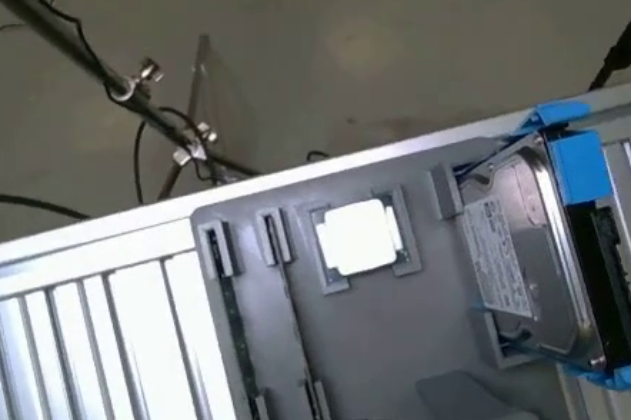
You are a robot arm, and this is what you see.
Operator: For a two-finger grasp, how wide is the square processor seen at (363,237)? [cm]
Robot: 5.0
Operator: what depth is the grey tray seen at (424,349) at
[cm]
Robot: 36.0
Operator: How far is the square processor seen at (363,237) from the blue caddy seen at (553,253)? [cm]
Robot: 14.2
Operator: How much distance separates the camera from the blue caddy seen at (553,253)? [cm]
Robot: 22.8
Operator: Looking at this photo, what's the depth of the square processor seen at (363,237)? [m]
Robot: 0.352
